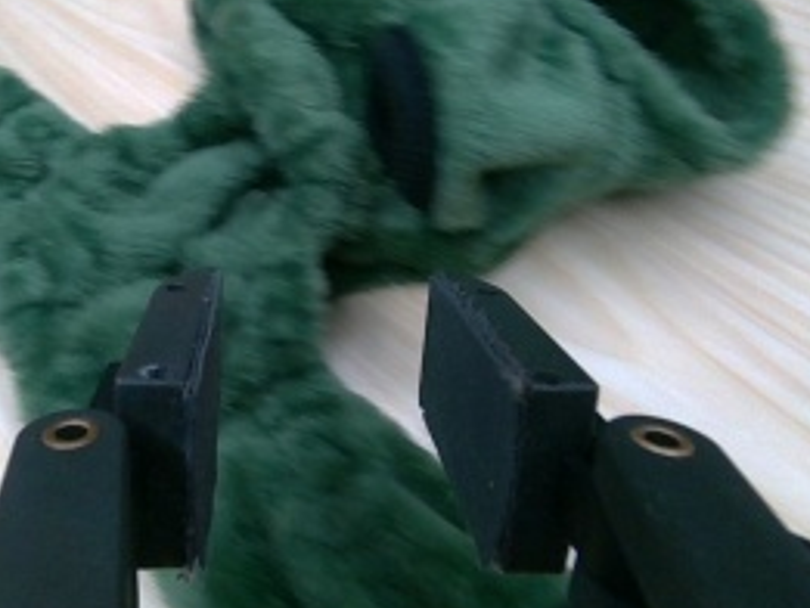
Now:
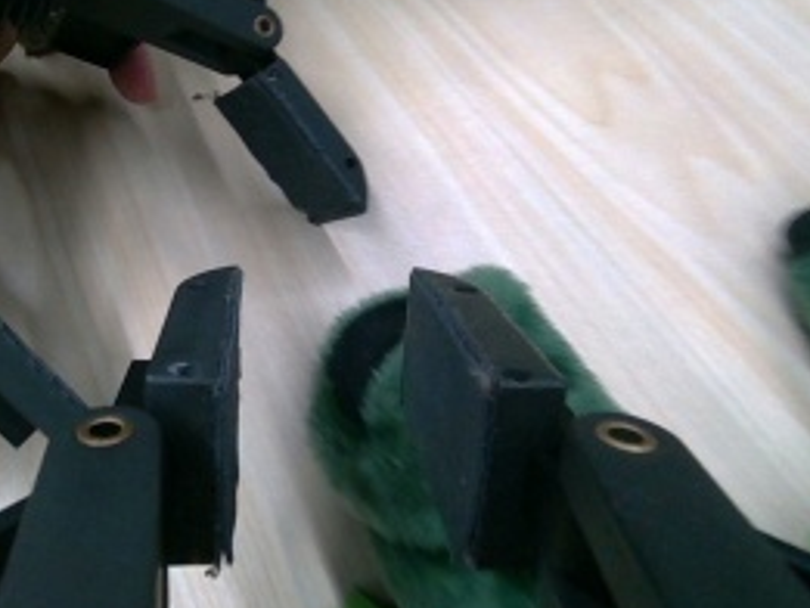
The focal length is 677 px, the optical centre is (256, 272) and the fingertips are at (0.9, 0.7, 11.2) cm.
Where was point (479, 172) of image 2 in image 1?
[28, 41]
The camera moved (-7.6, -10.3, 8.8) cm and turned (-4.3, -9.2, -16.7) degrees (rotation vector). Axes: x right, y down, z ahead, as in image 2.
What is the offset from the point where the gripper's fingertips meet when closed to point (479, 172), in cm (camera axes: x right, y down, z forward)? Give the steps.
Same point in image 1: (28, 41)
Lens distortion: small
Corrected for the turn = (28, 41) rotated by (4.3, 9.2, 16.7) degrees = (219, -49)
Parallax in x = 219 - 479 = -260 px
Pixels from centre = 219 - 256 = -37 px
Depth = (focal length * move right - pixels from centre * move ahead) / parallax = (677 * (-7.6) - (-37) * 8.8) / (-260) = (-5145.2 - (-325.6)) / (-260) = -4819.6 / (-260) = 18.5 cm
Right of the camera = (x - centre x) * depth / focal length = (479 - 256) * 18.5 / 677 = 6.1 cm
Down from the camera = (y - centre y) * depth / focal length = (172 - 272) * 18.5 / 677 = -2.7 cm
Offset = (right, down, depth) - fingertips = (6.1, -2.7, 18.5) - (0.9, 0.7, 11.2) = (5.2, -3.4, 7.3) cm
Between the fingers? no
